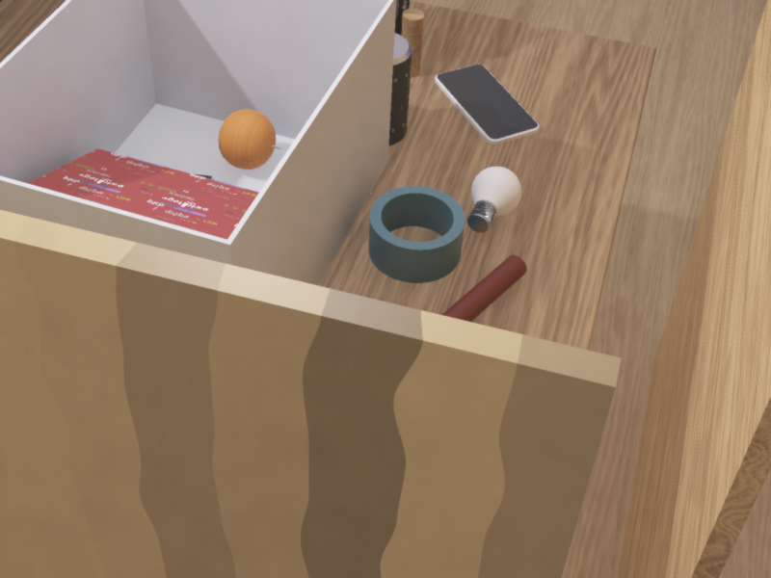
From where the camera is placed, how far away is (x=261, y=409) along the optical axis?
0.663m

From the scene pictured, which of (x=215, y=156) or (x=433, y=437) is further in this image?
(x=215, y=156)

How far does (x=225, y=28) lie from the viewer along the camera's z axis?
127.6cm

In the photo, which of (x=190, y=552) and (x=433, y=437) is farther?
(x=190, y=552)

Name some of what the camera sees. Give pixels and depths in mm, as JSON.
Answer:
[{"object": "phone", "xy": [487, 104], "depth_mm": 1407}, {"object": "cylinder", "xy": [413, 36], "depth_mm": 1410}]

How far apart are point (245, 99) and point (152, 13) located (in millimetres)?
140

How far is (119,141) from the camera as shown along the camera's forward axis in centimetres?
132.7

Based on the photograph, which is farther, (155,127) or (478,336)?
(155,127)

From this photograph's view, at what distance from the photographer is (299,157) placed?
101.6 centimetres

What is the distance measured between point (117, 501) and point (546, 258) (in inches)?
23.57

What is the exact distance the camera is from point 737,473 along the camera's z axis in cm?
82.9

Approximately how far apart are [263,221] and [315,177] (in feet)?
0.407

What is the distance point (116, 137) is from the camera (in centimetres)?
131.6

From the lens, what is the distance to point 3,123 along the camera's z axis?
3.581ft

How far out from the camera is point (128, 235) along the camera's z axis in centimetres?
94.5

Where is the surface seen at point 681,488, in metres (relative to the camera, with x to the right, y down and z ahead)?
(0.292, 0.197, 1.134)

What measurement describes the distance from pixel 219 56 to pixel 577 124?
43.7 centimetres

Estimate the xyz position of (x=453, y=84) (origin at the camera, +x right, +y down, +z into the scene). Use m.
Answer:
(0.085, -0.255, 1.434)
